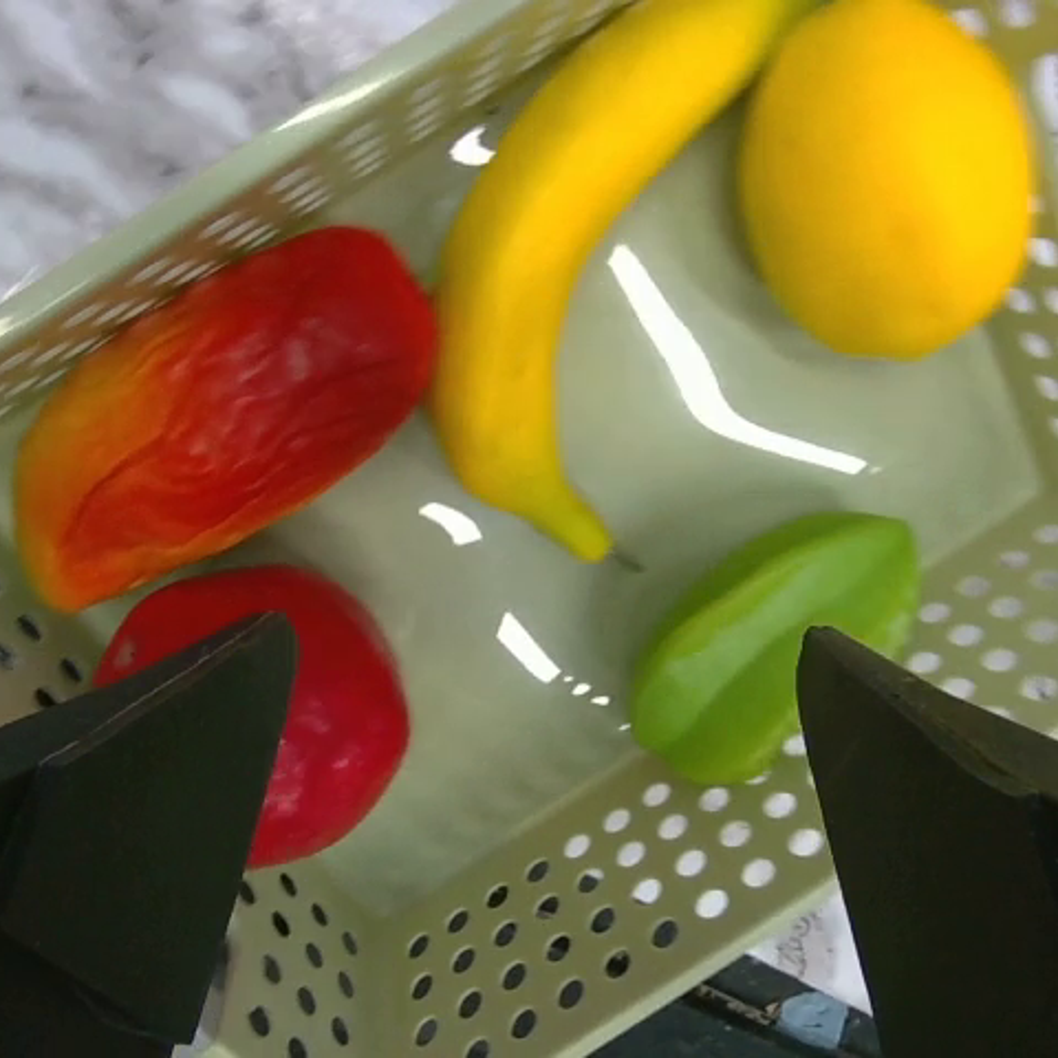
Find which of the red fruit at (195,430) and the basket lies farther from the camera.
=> The basket is more distant.
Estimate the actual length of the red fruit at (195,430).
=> Estimated 11cm.
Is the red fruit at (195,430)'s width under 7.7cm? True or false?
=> true
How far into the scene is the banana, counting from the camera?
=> It's about 19cm away.
